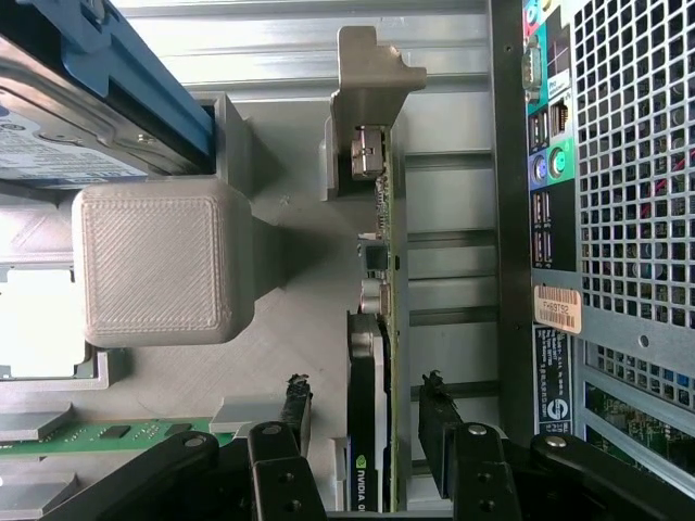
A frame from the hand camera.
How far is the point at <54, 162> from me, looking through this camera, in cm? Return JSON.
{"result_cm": 15}
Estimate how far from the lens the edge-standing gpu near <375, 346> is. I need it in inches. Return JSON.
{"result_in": 6}
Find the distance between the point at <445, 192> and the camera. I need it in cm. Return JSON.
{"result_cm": 22}
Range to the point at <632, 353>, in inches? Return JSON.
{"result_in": 5}
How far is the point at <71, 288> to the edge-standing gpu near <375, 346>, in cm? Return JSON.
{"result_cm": 15}
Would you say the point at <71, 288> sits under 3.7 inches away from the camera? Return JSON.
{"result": false}
